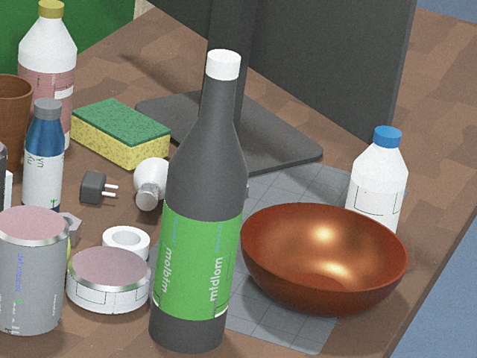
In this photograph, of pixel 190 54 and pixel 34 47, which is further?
pixel 190 54

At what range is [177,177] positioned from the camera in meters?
1.262

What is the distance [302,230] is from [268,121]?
32.4 cm

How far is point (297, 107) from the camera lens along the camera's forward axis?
188.6cm

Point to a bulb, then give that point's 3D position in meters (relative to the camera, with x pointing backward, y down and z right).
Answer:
(150, 183), at (-1.559, 0.005, -0.101)

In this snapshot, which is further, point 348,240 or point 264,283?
point 348,240

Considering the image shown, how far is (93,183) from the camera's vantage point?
156.7cm

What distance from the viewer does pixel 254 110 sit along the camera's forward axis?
6.013ft

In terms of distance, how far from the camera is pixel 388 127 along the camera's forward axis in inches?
59.41

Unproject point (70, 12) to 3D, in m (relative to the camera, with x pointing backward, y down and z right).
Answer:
(-2.303, -0.280, -0.283)

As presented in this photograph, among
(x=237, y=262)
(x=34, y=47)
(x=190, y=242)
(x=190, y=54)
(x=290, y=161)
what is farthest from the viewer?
(x=190, y=54)

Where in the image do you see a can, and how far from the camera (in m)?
(108,280), 1.371 m

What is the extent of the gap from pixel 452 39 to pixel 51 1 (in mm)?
807

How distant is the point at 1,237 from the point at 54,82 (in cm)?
38.1

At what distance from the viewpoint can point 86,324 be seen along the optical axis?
1362 mm

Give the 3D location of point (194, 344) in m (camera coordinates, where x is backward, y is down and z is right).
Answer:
(-1.335, 0.161, -0.043)

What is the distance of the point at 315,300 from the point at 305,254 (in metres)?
0.147

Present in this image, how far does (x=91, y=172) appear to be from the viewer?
158.9 centimetres

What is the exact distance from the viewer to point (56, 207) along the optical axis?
1.531m
